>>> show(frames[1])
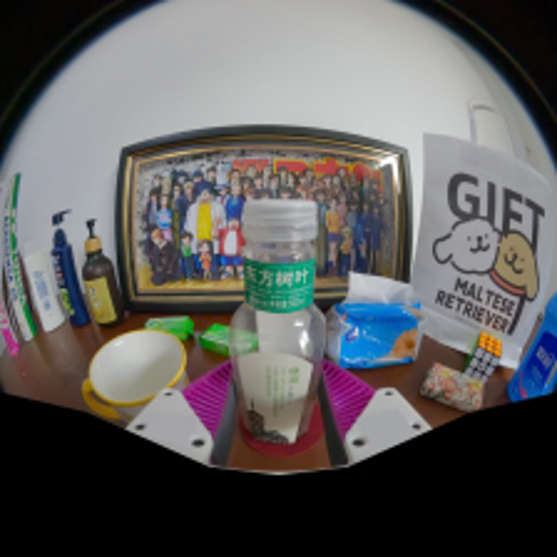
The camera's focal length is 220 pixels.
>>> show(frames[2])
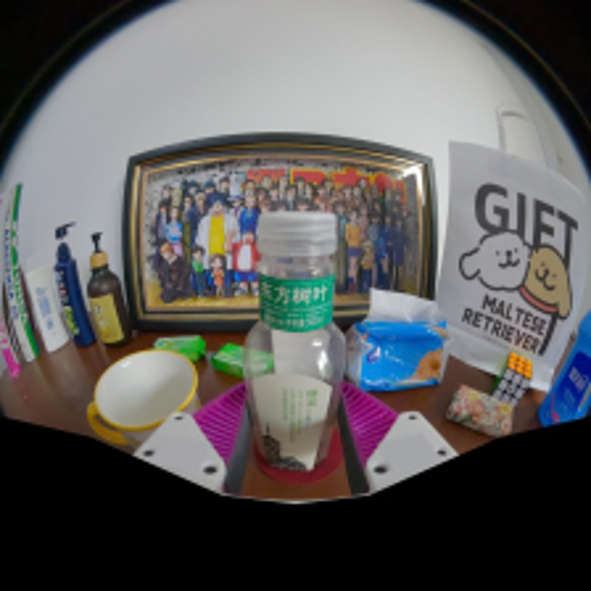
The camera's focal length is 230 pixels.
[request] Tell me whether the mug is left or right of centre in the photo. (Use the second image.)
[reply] left
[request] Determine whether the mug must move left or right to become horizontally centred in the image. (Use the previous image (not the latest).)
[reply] right
